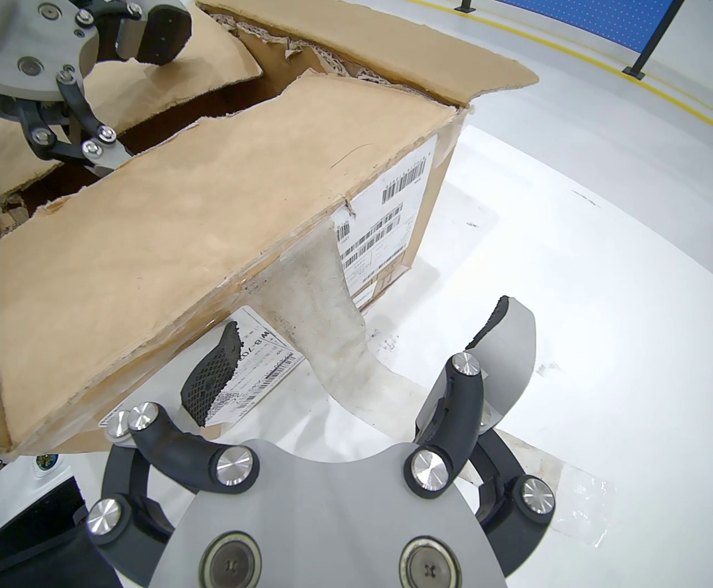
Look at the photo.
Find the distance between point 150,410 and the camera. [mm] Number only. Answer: 75
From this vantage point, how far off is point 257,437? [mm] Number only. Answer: 223
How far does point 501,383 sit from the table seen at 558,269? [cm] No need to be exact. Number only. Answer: 26
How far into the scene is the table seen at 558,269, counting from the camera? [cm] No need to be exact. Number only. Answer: 26
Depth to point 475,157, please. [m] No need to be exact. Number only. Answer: 0.33
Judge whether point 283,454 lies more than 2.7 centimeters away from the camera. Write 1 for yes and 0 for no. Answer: 1
